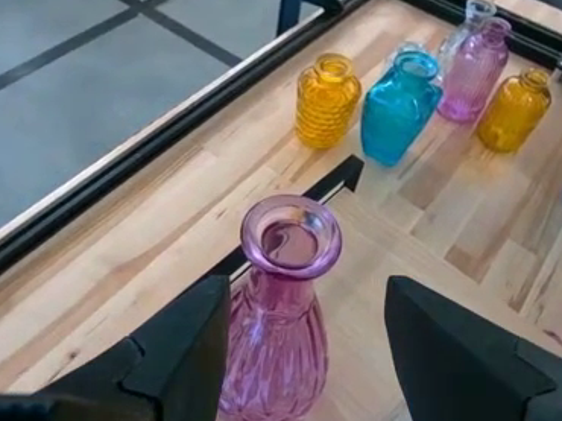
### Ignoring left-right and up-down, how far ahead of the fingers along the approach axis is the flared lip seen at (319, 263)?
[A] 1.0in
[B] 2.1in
B

